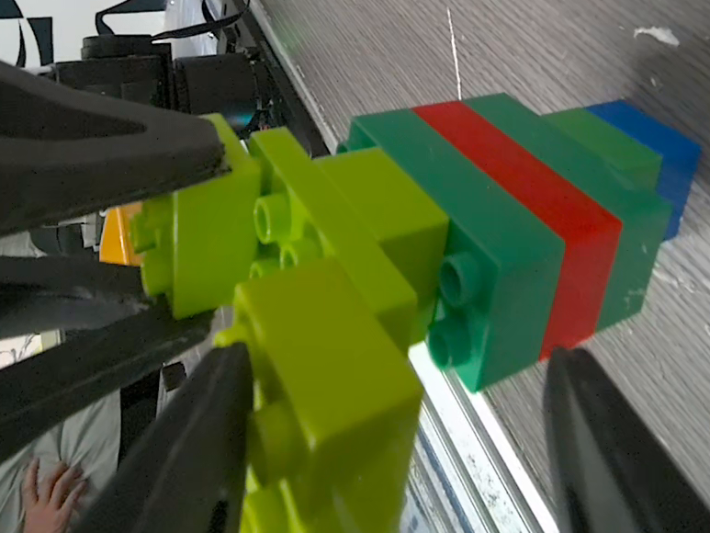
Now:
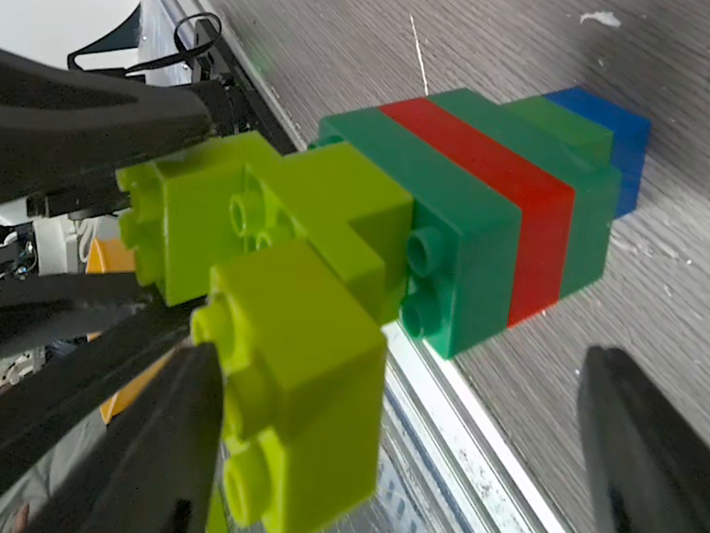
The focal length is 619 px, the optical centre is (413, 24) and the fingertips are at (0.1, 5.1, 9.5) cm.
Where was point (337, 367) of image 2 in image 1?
[368, 419]
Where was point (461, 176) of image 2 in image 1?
[501, 198]
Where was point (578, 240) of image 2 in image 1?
[620, 273]
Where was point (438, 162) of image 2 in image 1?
[477, 179]
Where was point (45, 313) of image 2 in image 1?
[46, 297]
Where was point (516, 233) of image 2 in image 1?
[558, 266]
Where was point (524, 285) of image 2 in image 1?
[560, 317]
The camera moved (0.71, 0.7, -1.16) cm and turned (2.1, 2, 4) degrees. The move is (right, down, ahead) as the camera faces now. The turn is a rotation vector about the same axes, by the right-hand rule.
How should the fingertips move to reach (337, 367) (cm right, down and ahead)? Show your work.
Match in image 1: (368, 419)
Lens distortion: small
Corrected for the turn = (368, 419) rotated by (-2.1, -2, -4) degrees = (374, 456)
Shift in y = 456 - 367 = 89 px
Pixels from centre = 456 - 24 = 432 px
Depth = (focal length * move down - pixels from centre * move ahead) / shift = (619 * 0.7 - 432 * (-1.16)) / 89 = (433.3 - (-501.12)) / 89 = 934.42 / 89 = 10.5 cm
Right of the camera ~ -1.3 cm
Down from the camera ~ 5.4 cm
Offset = (right, down, depth) - fingertips = (-1.3, 5.4, 10.5) - (0.1, 5.1, 9.5) = (-1.4, 0.3, 1.0) cm
Between the fingers? maybe
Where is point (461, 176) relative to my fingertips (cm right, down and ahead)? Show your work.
Match in image 1: (501, 198)
Lens distortion: small
Corrected for the turn = (501, 198) rotated by (-2.1, -2, -4) degrees = (493, 216)
Shift in y = 216 - 176 = 40 px
Pixels from centre = 216 - 24 = 192 px
Depth = (focal length * move down - pixels from centre * move ahead) / shift = (619 * 0.7 - 192 * (-1.16)) / 40 = (433.3 - (-222.72)) / 40 = 656.02 / 40 = 16.4 cm
Right of the camera ~ 1.3 cm
Down from the camera ~ 3.8 cm
Offset = (right, down, depth) - fingertips = (1.3, 3.8, 16.4) - (0.1, 5.1, 9.5) = (1.2, -1.3, 6.9) cm
Between the fingers? no
